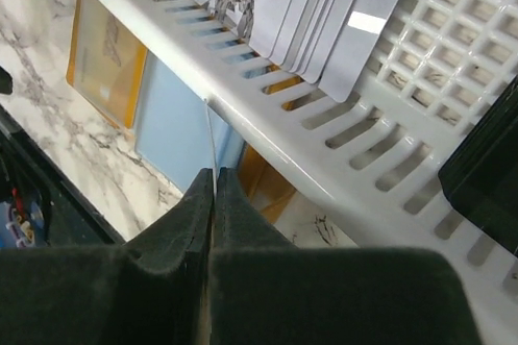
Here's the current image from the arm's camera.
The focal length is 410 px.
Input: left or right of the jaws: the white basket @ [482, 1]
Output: right
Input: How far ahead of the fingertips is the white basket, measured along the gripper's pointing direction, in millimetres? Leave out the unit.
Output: 14
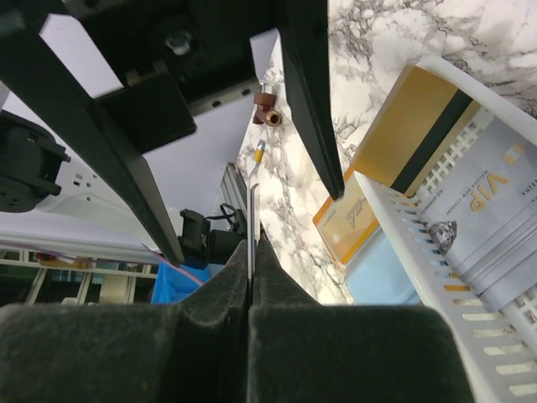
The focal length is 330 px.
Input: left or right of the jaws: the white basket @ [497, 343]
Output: right
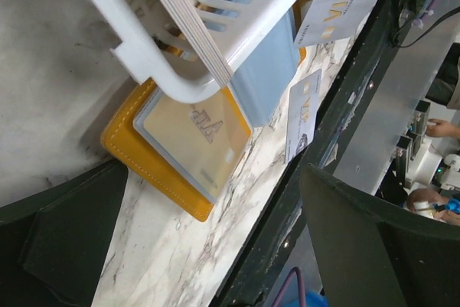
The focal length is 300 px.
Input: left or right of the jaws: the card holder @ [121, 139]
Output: left
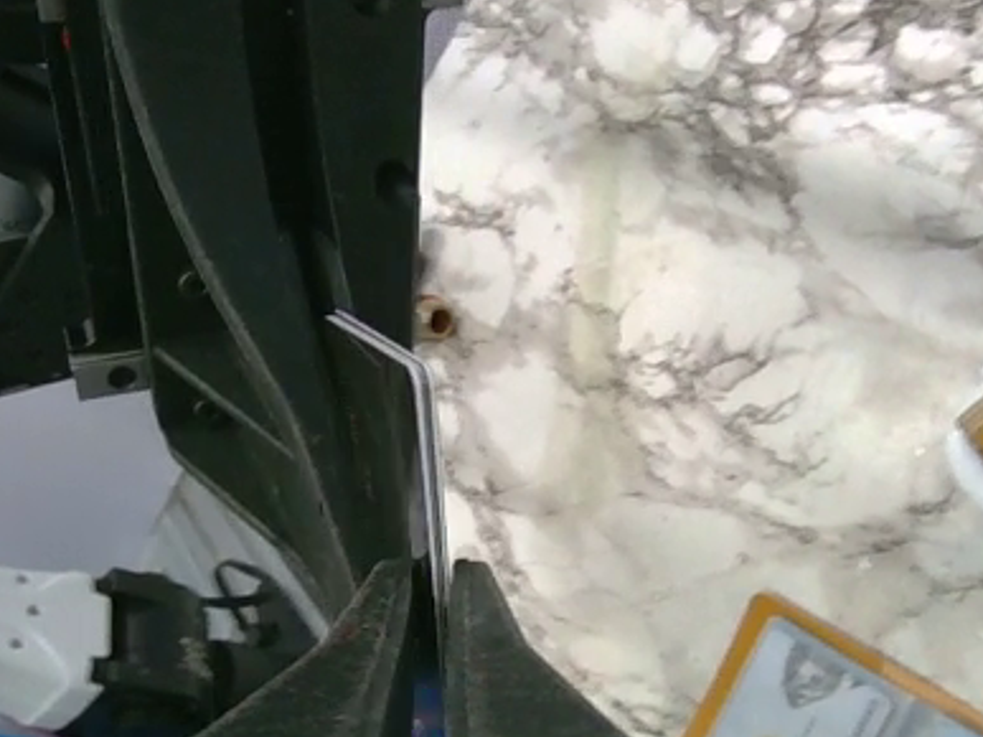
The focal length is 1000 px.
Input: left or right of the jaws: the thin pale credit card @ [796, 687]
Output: right
